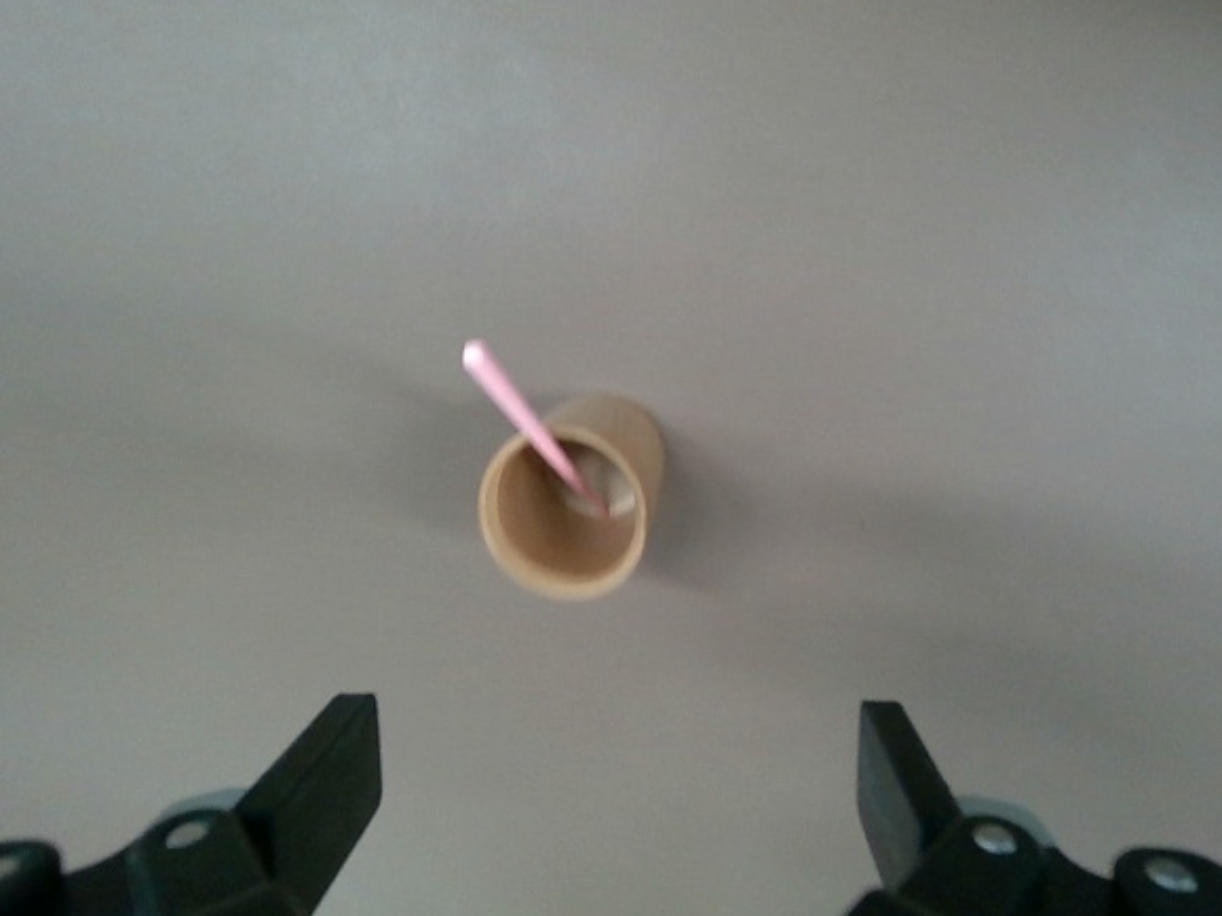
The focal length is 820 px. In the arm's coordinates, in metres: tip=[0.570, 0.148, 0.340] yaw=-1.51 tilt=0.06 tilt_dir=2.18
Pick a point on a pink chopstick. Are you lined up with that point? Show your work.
Pink chopstick: at (486, 370)
Where the gripper would land: (684, 437)
Error right in the picture ~ -0.072 m
Error up in the picture ~ 0.056 m
Picture right, in the arm's axes = (cos(yaw), sin(yaw)) = (cos(-1.51), sin(-1.51)) = (0.061, -0.998)
Picture up, in the arm's axes = (-sin(yaw), cos(yaw)) = (0.998, 0.061)
Move = error right * picture right + error up * picture up = -0.072 * (0.061, -0.998) + 0.056 * (0.998, 0.061) = (0.051, 0.075) m
Goal = tip + move = (0.570, 0.148) + (0.051, 0.075) = (0.621, 0.223) m
Distance to move = sqrt(0.051**2 + 0.075**2) = 0.091 m
Lined up (within 0.02 m)? 0.091 >= 0.02, so no
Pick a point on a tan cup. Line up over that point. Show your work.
Tan cup: at (564, 554)
Where the gripper would land: (684, 437)
Error right in the picture ~ -0.061 m
Error up in the picture ~ -0.048 m
Picture right, in the arm's axes = (cos(yaw), sin(yaw)) = (cos(-1.51), sin(-1.51)) = (0.061, -0.998)
Picture up, in the arm's axes = (-sin(yaw), cos(yaw)) = (0.998, 0.061)
Move = error right * picture right + error up * picture up = -0.061 * (0.061, -0.998) + (-0.048) * (0.998, 0.061) = (-0.052, 0.058) m
Goal = tip + move = (0.570, 0.148) + (-0.052, 0.058) = (0.518, 0.206) m
Distance to move = sqrt((-0.052)**2 + 0.058**2) = 0.078 m
Already lined up (within 0.02 m)? 0.078 >= 0.02, so no
